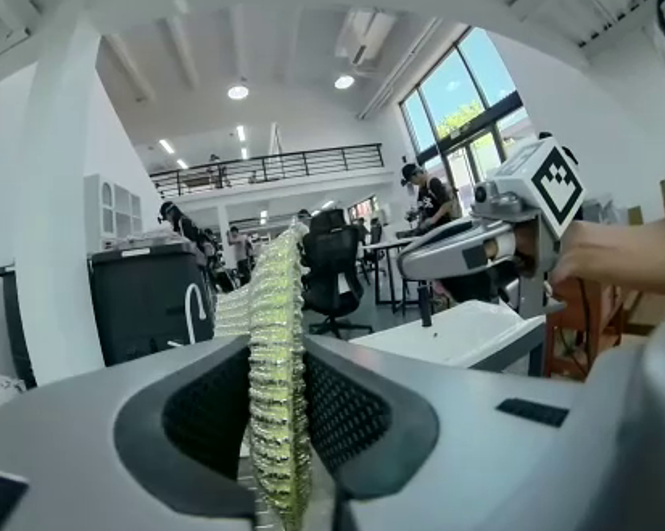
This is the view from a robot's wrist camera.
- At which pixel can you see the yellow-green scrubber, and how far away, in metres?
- (277, 367), 0.10 metres
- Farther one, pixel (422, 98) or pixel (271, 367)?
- Pixel (422, 98)
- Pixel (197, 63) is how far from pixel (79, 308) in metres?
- 6.01 metres
